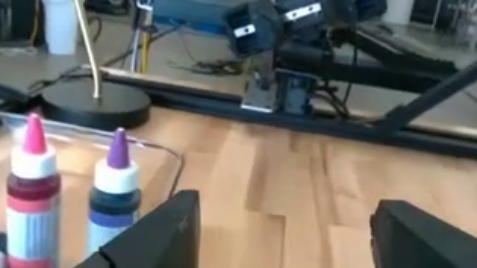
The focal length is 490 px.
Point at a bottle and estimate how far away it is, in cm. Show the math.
Position in the image: (32, 182)
Edge pixels: (8, 199), (59, 199)
Size in pixels = 59 - 8 = 51 px
Actual size ≈ 3.3 cm
Distance = focal length · actual size / size in pixels = 490 · 3.3 / 51 = 31.7 cm
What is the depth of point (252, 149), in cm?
67.5
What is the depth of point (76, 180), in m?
0.520
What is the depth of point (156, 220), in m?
0.088
